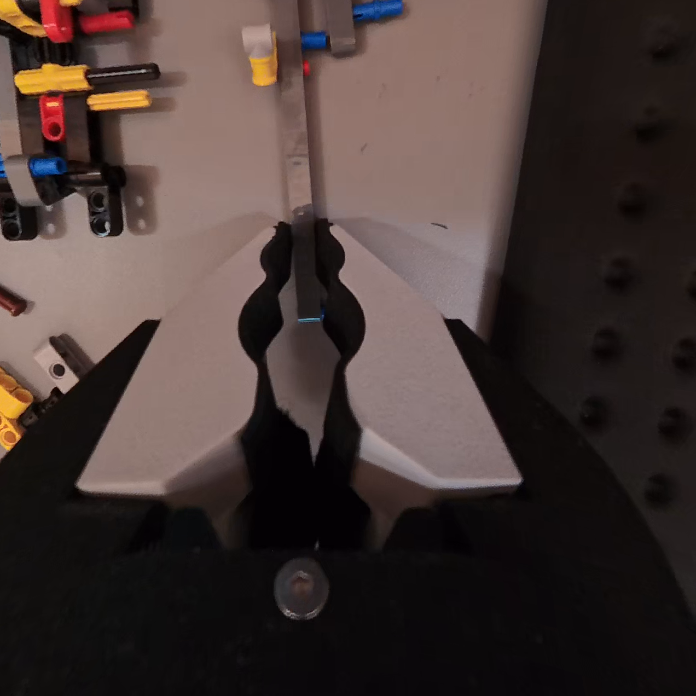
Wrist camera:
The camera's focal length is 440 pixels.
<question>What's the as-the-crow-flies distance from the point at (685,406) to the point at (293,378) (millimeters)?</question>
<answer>122mm</answer>
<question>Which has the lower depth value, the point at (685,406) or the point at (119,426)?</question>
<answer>the point at (119,426)</answer>
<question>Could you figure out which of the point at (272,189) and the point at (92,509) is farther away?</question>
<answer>the point at (272,189)</answer>
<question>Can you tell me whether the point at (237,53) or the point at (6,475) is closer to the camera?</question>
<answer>the point at (6,475)</answer>
